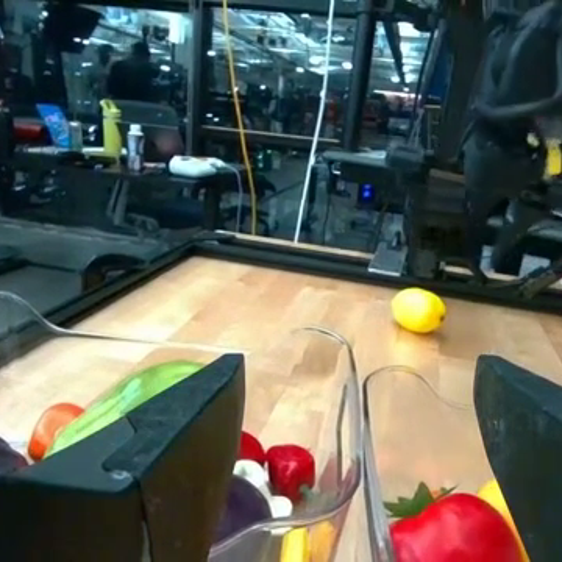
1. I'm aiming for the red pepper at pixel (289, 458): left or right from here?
left
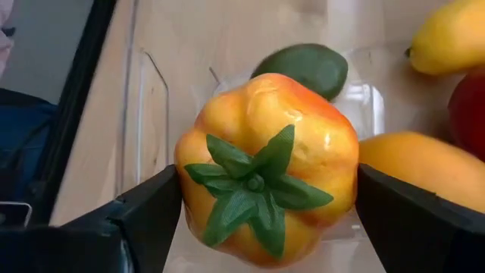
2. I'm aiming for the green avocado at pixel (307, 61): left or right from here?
right
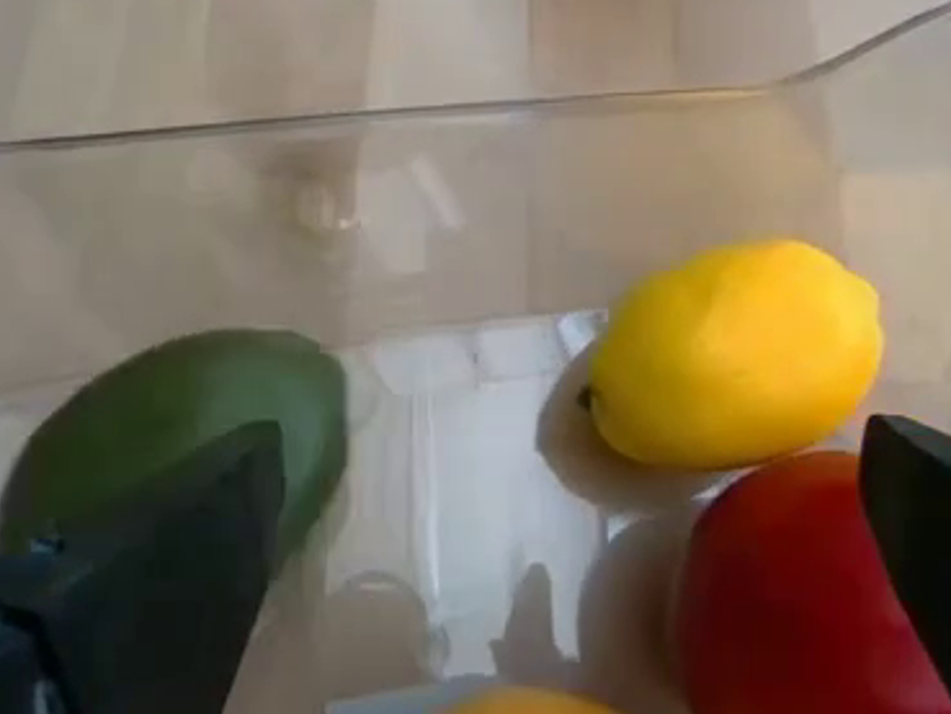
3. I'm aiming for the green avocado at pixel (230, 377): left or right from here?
left
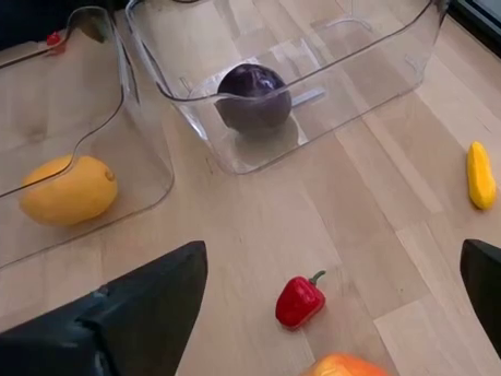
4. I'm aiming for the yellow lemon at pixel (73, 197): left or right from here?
left
